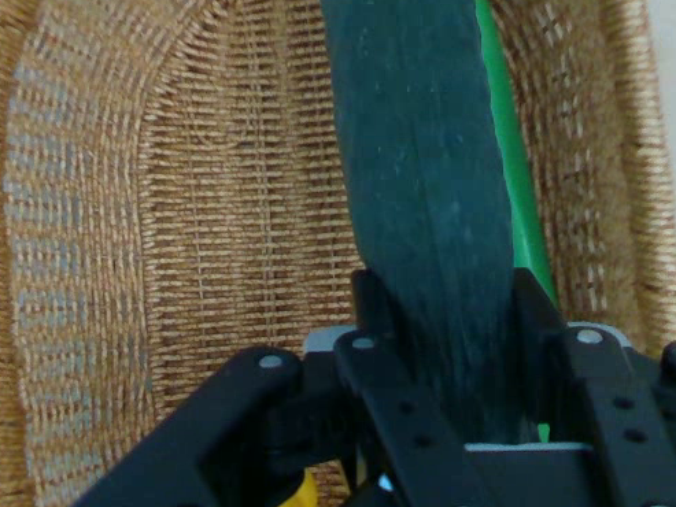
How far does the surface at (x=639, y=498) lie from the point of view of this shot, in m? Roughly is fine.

0.10 meters

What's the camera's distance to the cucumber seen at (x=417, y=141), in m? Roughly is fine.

0.18 meters

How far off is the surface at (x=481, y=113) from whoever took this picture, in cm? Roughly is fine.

18 centimeters

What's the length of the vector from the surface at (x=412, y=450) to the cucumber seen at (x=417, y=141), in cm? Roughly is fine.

8 centimeters

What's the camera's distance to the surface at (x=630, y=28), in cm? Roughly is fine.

25 centimeters

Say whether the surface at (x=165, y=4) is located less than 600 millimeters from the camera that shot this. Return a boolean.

true

